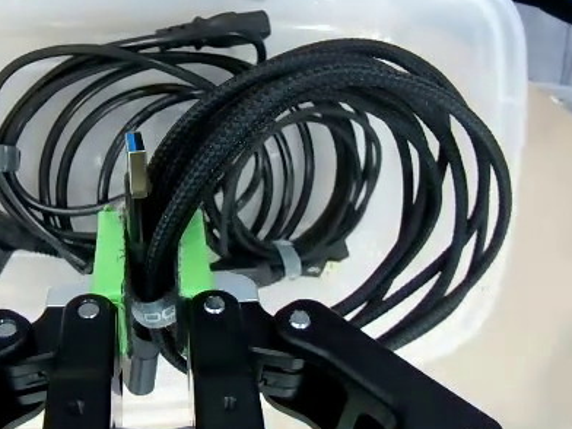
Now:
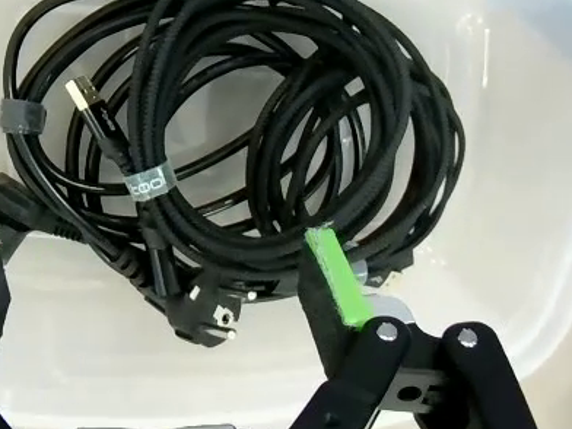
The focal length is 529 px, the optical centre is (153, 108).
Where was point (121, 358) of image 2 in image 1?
hidden
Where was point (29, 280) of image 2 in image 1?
[20, 295]
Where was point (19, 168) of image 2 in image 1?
[2, 200]
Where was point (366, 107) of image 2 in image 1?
[290, 127]
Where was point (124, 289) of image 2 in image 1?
hidden
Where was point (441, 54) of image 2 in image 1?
hidden
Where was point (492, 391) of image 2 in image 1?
on the gripper
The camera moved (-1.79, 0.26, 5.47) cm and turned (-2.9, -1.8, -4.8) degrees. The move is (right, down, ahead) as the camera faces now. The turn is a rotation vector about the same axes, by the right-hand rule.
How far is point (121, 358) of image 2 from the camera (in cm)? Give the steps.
Same point in image 1: hidden, so can't triangulate
Depth by eye ≈ 29.6 cm
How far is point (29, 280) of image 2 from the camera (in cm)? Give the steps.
Same point in image 1: (20, 295)
Lens distortion: too large to triangulate
Depth by eye ≈ 28.0 cm
